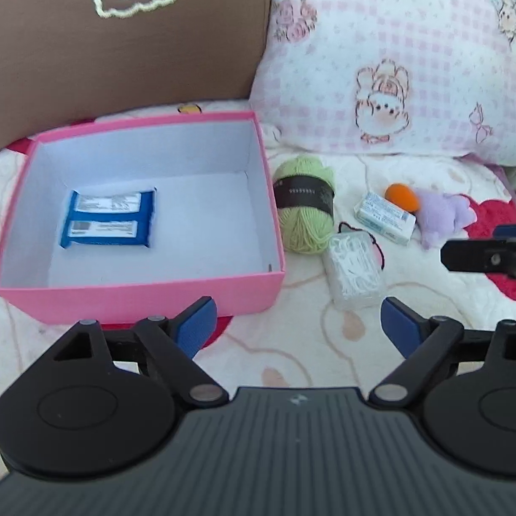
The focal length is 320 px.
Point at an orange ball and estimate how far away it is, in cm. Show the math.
Pixel: (401, 191)
Edges: (387, 187), (420, 206)
Apparent size = sqrt((420 - 387)**2 + (206 - 187)**2) = 38 px
Real size ~ 5.4 cm
Depth = focal length * real size / apparent size = 320 * 5.4 / 38 = 45.5 cm
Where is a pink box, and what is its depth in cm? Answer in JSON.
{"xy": [146, 288], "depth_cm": 22.0}
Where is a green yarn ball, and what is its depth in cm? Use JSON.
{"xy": [304, 212], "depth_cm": 33.7}
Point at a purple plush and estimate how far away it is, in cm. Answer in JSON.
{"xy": [443, 217], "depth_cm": 41.1}
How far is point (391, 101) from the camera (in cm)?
44.1
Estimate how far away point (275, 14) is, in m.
0.391
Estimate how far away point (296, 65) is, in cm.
40.8
